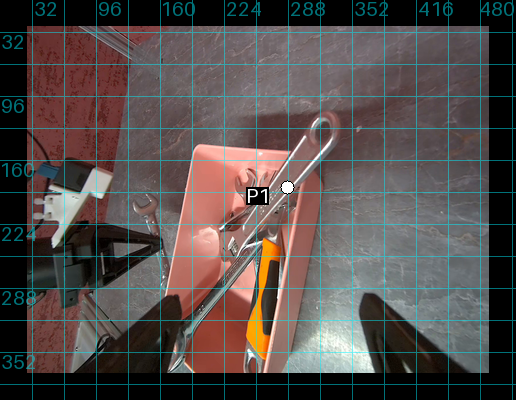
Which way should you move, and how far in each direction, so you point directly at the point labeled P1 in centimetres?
1.7 centimeters to the right, then 1.6 centimeters up
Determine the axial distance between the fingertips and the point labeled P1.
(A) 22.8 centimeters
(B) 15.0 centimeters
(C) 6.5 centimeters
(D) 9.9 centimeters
D
